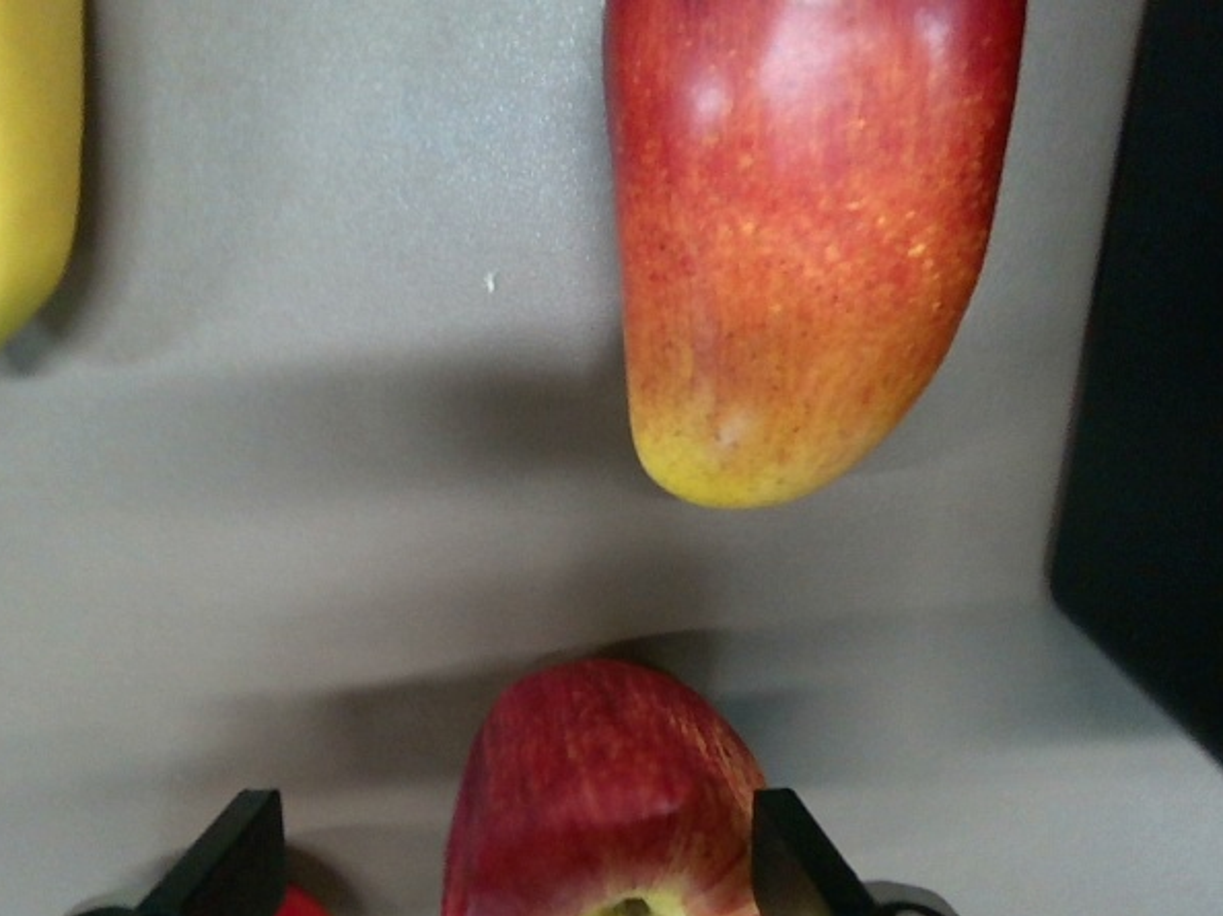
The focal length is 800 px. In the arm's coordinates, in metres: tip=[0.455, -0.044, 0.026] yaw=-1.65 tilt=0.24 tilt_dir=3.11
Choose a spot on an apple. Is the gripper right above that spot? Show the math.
Apple: pixel (610, 853)
Spot straight below the gripper: (522, 804)
Gap right in the picture ~ 0.016 m
Gap up in the picture ~ 0.009 m (measured parallel to the ground, though from here the point appears below the landing spot)
Picture right, in the arm's axes = (cos(yaw), sin(yaw)) = (cos(-1.65), sin(-1.65)) = (-0.079, -0.997)
Picture up, in the arm's axes = (-sin(yaw), cos(yaw)) = (0.997, -0.079)
Move = gap right * picture right + gap up * picture up = 0.016 * (-0.079, -0.997) + 0.009 * (0.997, -0.079) = (0.008, -0.017) m
Target = tip + move = (0.455, -0.044) + (0.008, -0.017) = (0.463, -0.061) m
Length of the move = sqrt(0.008**2 + (-0.017)**2) = 0.019 m
Lined up (within 0.02 m)? 0.019 < 0.02, so yes
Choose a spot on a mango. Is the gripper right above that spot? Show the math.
Mango: pixel (804, 235)
Spot straight below the gripper: (522, 804)
Gap right in the picture ~ 0.045 m
Gap up in the picture ~ 0.111 m
Picture right, in the arm's axes = (cos(yaw), sin(yaw)) = (cos(-1.65), sin(-1.65)) = (-0.079, -0.997)
Picture up, in the arm's axes = (-sin(yaw), cos(yaw)) = (0.997, -0.079)
Move = gap right * picture right + gap up * picture up = 0.045 * (-0.079, -0.997) + 0.111 * (0.997, -0.079) = (0.107, -0.054) m
Target = tip + move = (0.455, -0.044) + (0.107, -0.054) = (0.562, -0.098) m
Length of the move = sqrt(0.107**2 + (-0.054)**2) = 0.120 m
Lined up (within 0.02 m)? 0.120 >= 0.02, so no
